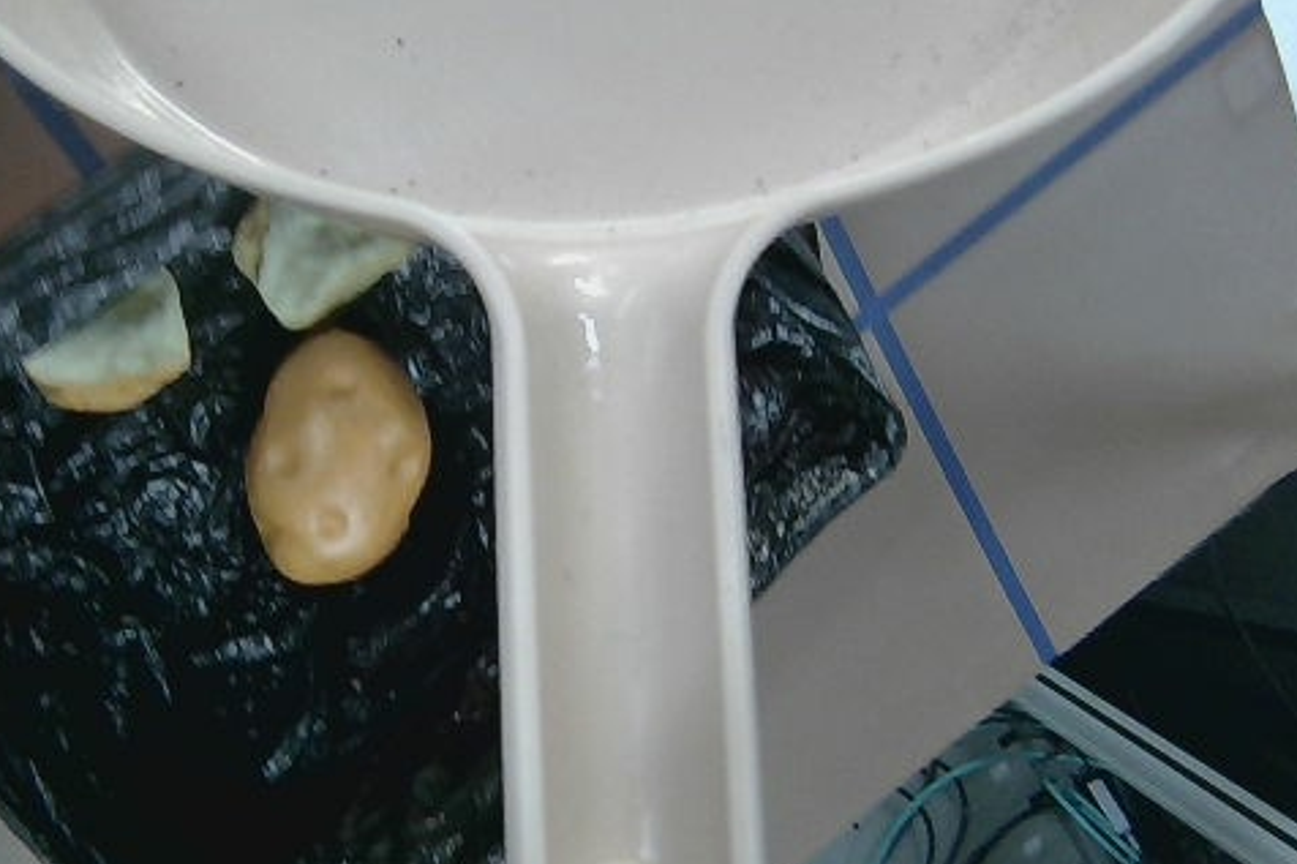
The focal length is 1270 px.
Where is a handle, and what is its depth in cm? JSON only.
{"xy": [625, 562], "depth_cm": 16.1}
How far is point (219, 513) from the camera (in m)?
0.46
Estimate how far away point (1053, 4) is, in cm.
21.0
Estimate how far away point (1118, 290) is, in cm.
61.0
